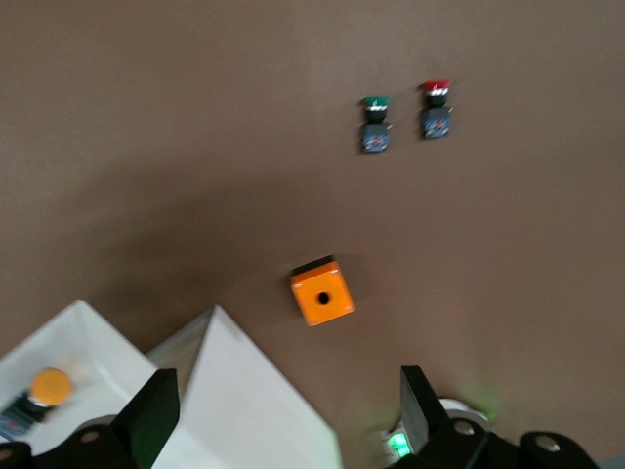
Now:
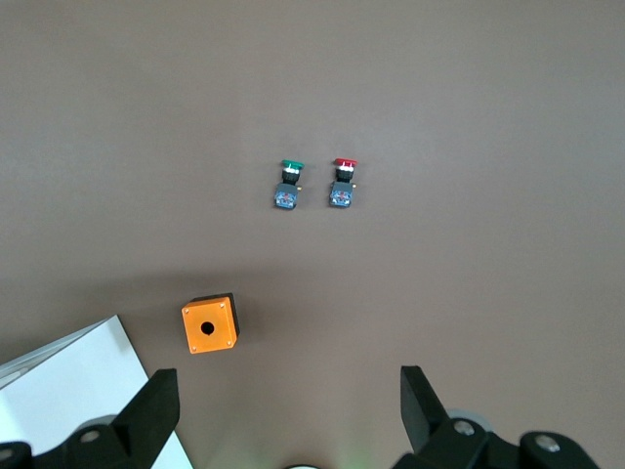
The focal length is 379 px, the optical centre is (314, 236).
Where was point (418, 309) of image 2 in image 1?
[529, 228]
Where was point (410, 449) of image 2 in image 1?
[531, 362]
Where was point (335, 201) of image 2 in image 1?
[432, 133]
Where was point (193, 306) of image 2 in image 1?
[303, 279]
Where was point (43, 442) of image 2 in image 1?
[230, 454]
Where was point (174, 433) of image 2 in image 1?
[301, 397]
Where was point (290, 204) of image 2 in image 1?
[382, 147]
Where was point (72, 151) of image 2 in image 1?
[122, 142]
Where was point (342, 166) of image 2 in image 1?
[434, 90]
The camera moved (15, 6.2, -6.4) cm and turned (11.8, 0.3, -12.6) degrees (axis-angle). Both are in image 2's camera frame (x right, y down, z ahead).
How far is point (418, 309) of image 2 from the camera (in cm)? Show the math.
Same point in image 1: (529, 228)
Lens distortion: small
With the camera's turn undone = (529, 228) rotated by (-11.8, -0.3, 12.6) degrees = (521, 355)
Disparity in x = 521 - 418 = 103 px
Pixels from centre = 521 - 314 = 207 px
Depth = (focal length * move right - pixels from centre * move ahead) / disparity = (379 * 15 - 207 * (-6.4)) / 103 = (5685 - (-1324.8)) / 103 = 7009.8 / 103 = 68.1 cm
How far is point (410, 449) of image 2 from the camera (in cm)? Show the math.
Same point in image 1: (531, 362)
Lens distortion: small
With the camera's turn undone = (531, 362) rotated by (-11.8, -0.3, 12.6) degrees = (507, 507)
Disparity in x = 507 - 410 = 97 px
Pixels from centre = 507 - 314 = 193 px
Depth = (focal length * move right - pixels from centre * move ahead) / disparity = (379 * 15 - 193 * (-6.4)) / 97 = (5685 - (-1235.2)) / 97 = 6920.2 / 97 = 71.3 cm
